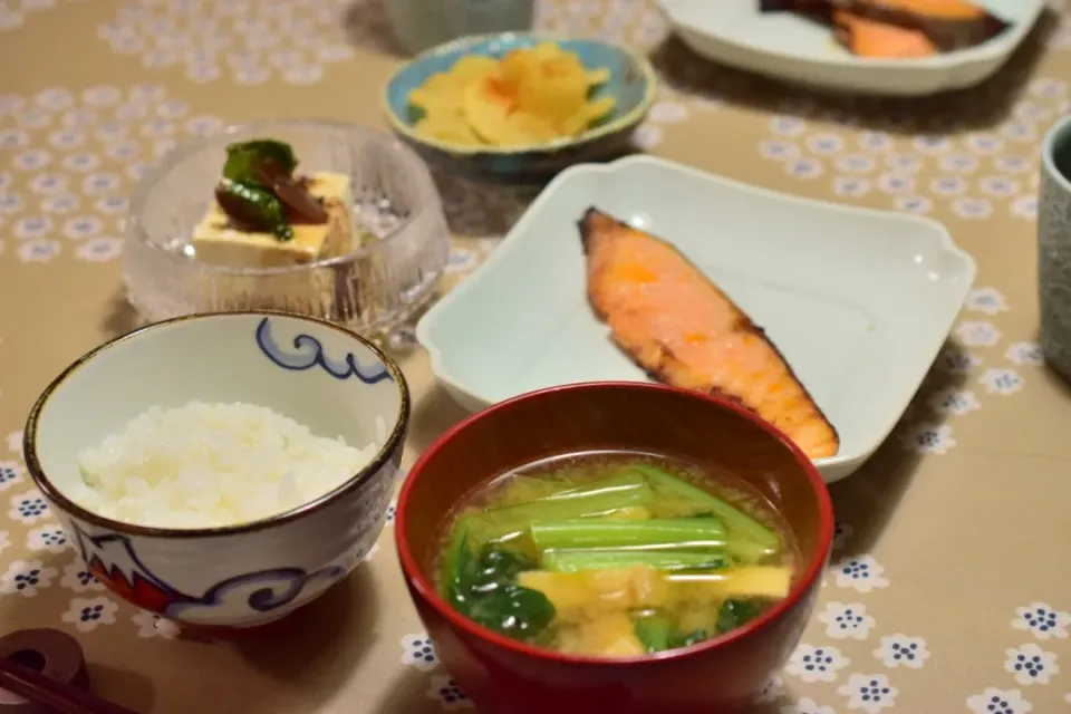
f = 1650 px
Lengthwise, the blue ceramic bowl @ x=538, y=155 comes in at around 114 millimetres.
Looking through the camera, the glass bowl @ x=298, y=287 is about 603 millimetres away.
Measured along its longest side, the glass bowl @ x=298, y=287 is about 122 millimetres.
The chilled tofu block @ x=275, y=249 and the blue ceramic bowl @ x=538, y=155 are 129 millimetres apart.
